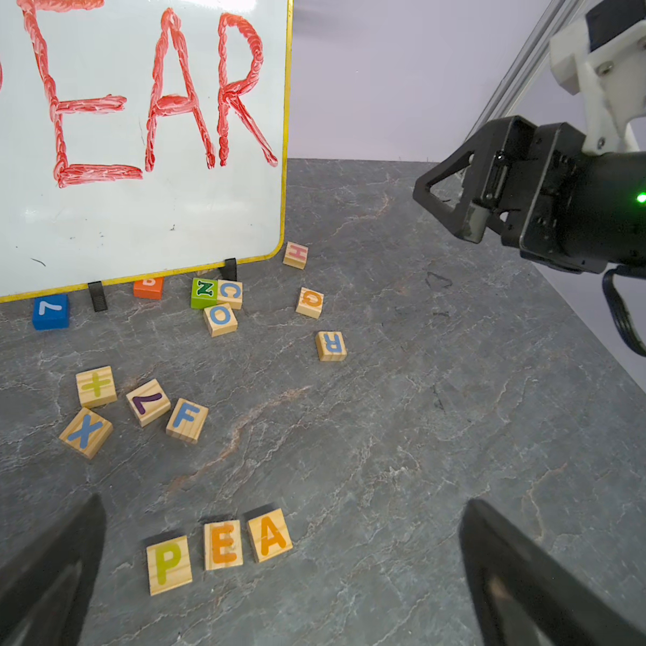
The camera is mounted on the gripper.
### If the photo were rotated 90 degrees clockwise, would the block located at (168, 555) appear below or above the blue cube located at (49, 306)?
Below.

### Which side of the block located at (168, 555) would I tap, right or left as seen in the image, to move it farther from the blue cube located at (49, 306)?
Left.

